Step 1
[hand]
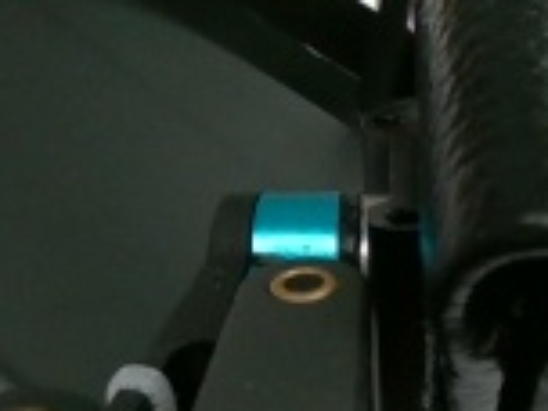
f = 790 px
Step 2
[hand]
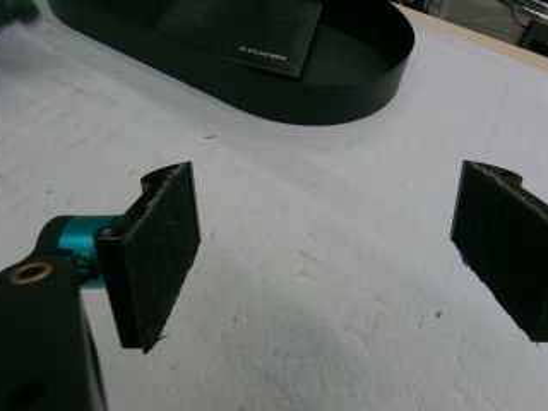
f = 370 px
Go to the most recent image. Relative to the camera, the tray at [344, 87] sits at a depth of 20.8 centimetres.
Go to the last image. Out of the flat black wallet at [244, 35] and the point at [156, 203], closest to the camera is the point at [156, 203].
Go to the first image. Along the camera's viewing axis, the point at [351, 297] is 7.5 centimetres out.
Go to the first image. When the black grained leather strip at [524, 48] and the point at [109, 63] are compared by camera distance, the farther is the point at [109, 63].
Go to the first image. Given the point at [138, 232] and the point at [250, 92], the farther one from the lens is the point at [250, 92].
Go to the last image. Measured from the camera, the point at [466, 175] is 9.9 centimetres away.
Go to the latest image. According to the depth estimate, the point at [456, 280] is 16.8 centimetres from the camera.
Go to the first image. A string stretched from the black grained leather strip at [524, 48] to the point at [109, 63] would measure 20.5 centimetres.
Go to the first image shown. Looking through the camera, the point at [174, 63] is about 26.4 centimetres away.
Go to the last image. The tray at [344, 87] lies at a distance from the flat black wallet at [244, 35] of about 9.4 centimetres.
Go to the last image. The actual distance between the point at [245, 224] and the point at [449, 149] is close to 13.6 centimetres.
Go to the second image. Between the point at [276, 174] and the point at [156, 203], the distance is 11.9 centimetres.
